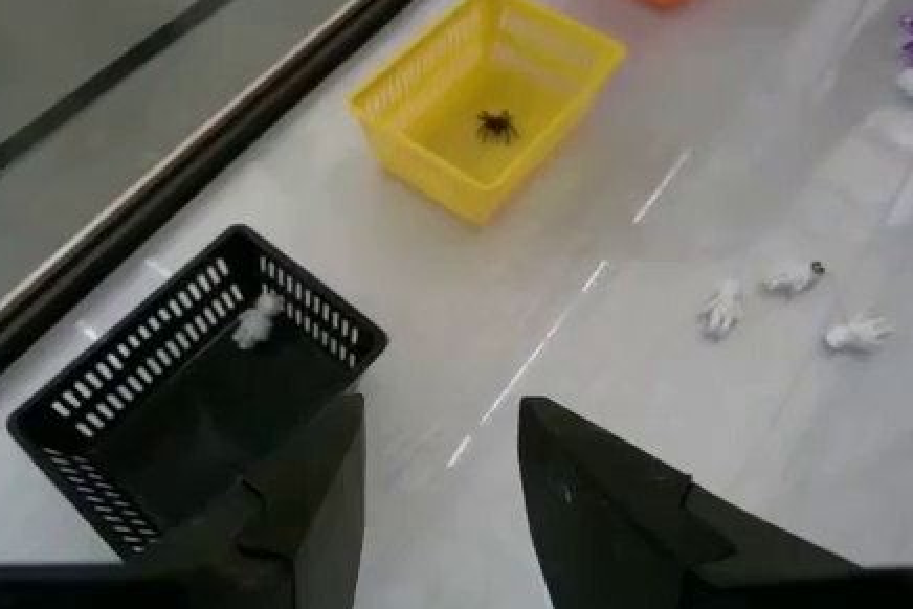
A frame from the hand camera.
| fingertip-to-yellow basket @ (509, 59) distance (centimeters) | 43 |
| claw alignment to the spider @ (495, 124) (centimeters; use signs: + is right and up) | (+7, +2) |
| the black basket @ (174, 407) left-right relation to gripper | left |
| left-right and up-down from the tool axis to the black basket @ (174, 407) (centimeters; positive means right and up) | (-13, -12) |
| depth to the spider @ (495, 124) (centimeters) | 47 |
